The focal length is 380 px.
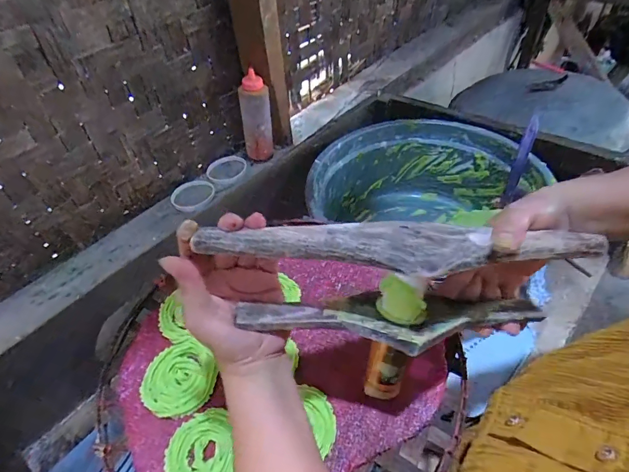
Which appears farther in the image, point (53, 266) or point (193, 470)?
point (53, 266)

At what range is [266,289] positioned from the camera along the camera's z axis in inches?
12.84

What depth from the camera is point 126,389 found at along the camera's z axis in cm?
40.1

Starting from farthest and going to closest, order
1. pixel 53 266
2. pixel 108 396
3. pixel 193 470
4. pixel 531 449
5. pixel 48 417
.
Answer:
pixel 53 266, pixel 48 417, pixel 108 396, pixel 193 470, pixel 531 449

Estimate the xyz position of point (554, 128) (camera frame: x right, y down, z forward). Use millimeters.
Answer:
(569, -254, 898)

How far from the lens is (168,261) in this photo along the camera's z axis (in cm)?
26.5

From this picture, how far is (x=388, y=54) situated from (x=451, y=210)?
614 mm

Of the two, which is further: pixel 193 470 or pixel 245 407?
pixel 193 470

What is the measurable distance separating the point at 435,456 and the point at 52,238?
2.230 ft

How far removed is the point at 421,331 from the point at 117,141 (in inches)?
24.12

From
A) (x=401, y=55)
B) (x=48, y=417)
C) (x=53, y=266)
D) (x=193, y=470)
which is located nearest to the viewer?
(x=193, y=470)

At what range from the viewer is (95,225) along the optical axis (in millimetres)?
712

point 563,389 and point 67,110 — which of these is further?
point 67,110

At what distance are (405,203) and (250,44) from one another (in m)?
0.463

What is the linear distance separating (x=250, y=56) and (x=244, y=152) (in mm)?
216

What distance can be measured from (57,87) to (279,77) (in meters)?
0.397

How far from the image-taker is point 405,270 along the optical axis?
0.267 m

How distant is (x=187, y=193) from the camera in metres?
0.810

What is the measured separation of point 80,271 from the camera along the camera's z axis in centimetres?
66.8

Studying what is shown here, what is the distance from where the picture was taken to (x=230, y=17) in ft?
2.212

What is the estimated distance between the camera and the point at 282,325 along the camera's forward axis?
29.8cm

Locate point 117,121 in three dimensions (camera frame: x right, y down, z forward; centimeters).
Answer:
(-33.6, -19.5, 64.6)

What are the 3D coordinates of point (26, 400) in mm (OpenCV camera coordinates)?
(-404, 230, 533)
